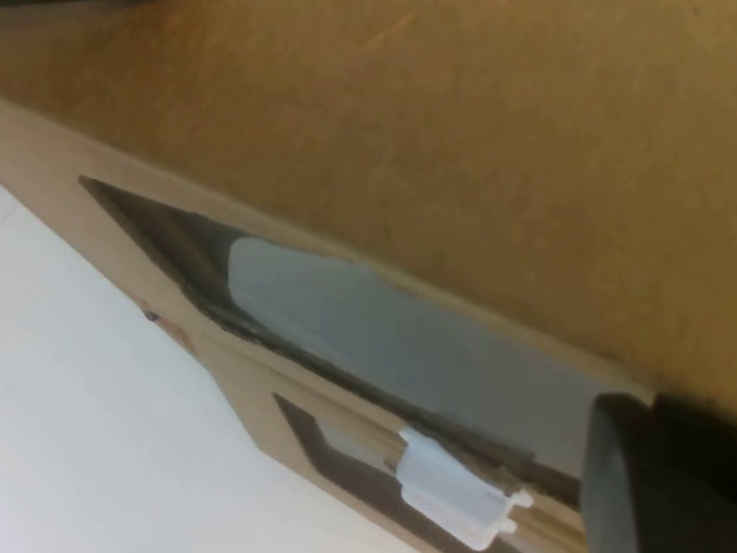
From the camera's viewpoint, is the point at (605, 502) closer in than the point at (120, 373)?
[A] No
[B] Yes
[B]
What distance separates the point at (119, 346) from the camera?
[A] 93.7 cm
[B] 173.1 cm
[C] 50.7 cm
[C]
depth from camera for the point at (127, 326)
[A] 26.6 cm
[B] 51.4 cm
[B]
